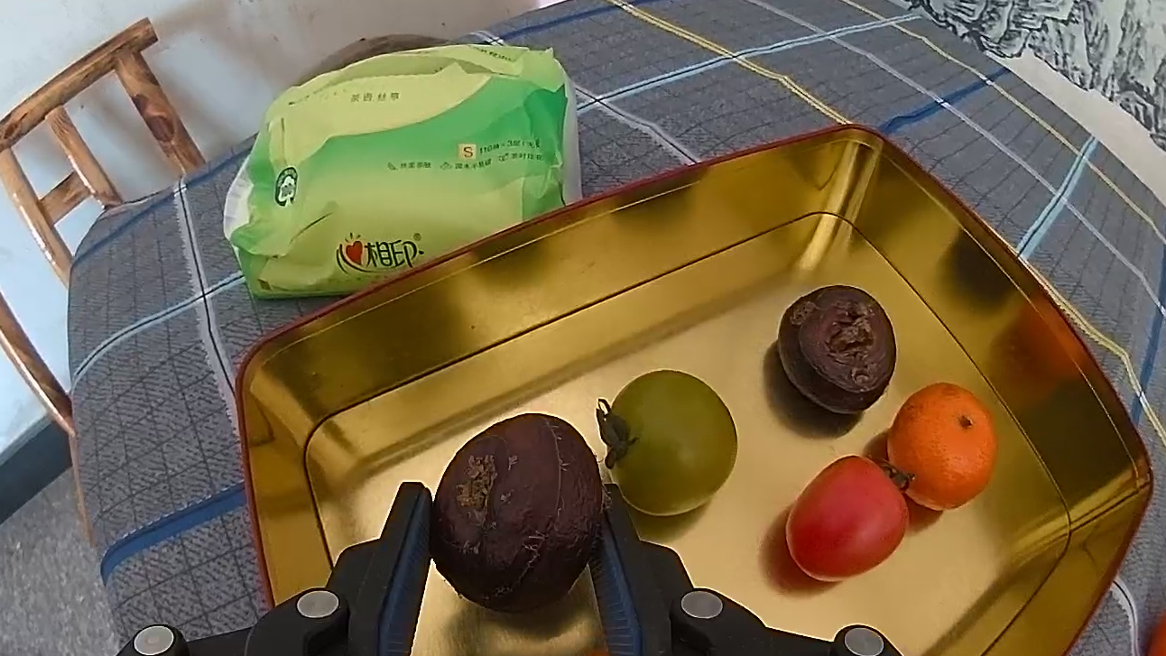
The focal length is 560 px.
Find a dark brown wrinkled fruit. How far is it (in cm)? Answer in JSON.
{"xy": [521, 493], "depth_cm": 10.4}
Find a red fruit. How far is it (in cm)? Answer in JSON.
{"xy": [846, 522], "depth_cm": 11.6}
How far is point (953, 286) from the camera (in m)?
0.157
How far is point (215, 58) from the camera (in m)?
0.659
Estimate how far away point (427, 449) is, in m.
0.172
